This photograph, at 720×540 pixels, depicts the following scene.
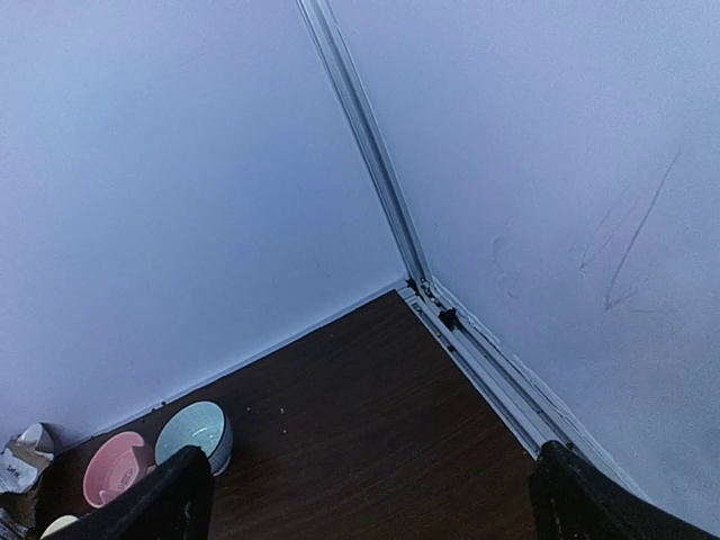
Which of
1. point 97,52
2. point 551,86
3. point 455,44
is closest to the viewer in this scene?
point 551,86

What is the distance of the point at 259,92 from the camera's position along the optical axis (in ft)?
1.505

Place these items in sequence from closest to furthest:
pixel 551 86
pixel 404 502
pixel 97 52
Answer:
1. pixel 551 86
2. pixel 404 502
3. pixel 97 52

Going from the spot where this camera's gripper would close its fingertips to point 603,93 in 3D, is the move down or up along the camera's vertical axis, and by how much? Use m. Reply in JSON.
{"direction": "up", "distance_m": 0.140}

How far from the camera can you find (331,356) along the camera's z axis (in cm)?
51.9

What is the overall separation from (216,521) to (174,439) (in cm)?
12.2

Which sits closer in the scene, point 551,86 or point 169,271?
point 551,86

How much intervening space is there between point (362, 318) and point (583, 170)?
41.5 centimetres

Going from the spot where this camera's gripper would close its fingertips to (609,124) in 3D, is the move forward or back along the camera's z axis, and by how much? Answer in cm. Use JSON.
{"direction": "forward", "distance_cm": 6.4}

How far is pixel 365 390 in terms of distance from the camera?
0.443m

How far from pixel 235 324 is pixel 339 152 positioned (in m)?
0.305

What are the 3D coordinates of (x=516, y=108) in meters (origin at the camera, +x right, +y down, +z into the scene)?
(0.098, -0.103, 0.221)

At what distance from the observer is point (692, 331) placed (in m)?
0.152

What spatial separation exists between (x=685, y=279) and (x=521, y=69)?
0.496 ft

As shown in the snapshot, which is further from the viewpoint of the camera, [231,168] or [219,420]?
[231,168]

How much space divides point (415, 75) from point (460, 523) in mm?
403

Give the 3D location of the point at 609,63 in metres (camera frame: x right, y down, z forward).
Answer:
(0.113, -0.095, 0.135)

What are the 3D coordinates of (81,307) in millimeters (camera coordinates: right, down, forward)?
(-447, 63, 484)

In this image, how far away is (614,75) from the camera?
0.136 m

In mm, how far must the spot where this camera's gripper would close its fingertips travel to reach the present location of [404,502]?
270

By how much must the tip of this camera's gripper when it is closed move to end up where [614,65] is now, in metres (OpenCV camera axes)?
(0.113, -0.147, 0.041)

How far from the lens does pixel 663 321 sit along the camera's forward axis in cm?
17.4

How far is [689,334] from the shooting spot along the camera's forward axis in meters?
0.155

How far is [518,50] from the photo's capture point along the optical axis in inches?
7.39

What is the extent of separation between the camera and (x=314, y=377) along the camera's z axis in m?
0.495

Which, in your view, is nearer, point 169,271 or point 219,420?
point 219,420
